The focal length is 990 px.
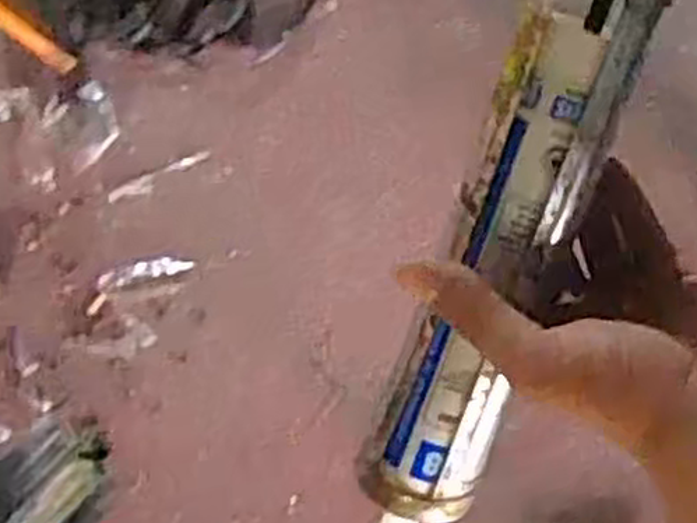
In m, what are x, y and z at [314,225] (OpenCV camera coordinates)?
(-0.042, -0.056, 1.548)

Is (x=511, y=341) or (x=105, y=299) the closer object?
(x=511, y=341)

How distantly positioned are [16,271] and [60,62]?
327 mm

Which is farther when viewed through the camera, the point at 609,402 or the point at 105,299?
the point at 105,299

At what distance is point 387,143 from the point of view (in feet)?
4.963

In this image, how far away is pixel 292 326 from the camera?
1558mm

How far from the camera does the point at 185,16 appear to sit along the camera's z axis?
1.664m

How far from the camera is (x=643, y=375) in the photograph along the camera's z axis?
0.362 metres

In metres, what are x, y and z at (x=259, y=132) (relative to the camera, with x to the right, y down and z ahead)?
(-0.129, -0.202, 1.593)

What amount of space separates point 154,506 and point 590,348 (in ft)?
4.362

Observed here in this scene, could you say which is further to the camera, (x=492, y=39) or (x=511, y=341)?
(x=492, y=39)

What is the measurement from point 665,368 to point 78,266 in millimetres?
1394

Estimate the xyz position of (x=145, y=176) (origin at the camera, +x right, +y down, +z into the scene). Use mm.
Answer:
(-298, -136, 1646)

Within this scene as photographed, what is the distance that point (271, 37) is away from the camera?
1620 millimetres

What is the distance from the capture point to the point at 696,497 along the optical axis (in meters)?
0.348

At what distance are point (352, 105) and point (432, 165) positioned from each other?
0.159 meters

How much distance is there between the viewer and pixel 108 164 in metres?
1.662

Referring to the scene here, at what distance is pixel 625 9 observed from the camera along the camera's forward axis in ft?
1.126

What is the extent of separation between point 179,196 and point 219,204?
6.7 cm

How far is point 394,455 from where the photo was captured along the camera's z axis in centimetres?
42.2

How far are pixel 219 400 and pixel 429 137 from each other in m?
0.502
